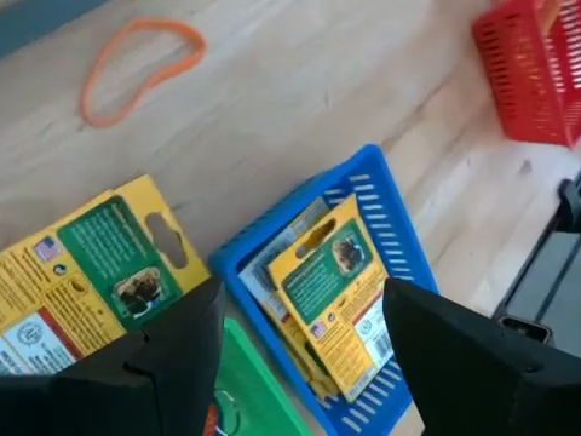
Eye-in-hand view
Depth of the point at (523,158) from the viewer, in millimeters?

The distance between the lens and the point at (523,158) is 441 millimetres.

From this vantage point, how far off is the point at (26,99), in millimeters?

Relative to the camera, the point at (26,99) sits at a depth of 169 millimetres.

Figure out whether the point at (459,224) or the point at (108,183) is nearer the camera.

Of the point at (108,183) and the point at (459,224), the camera is closer to the point at (108,183).

